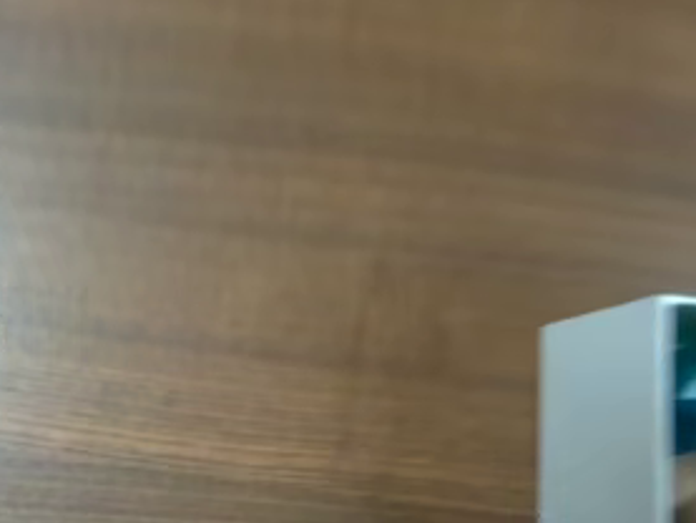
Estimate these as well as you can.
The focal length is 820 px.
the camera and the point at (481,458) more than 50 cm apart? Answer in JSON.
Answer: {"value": false}
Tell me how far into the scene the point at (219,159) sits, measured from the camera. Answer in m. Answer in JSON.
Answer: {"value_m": 0.358}
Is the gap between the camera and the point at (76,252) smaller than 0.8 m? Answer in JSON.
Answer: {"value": true}
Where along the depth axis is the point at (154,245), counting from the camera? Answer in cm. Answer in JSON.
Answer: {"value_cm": 34.7}
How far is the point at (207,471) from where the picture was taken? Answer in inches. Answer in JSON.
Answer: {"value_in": 13.1}
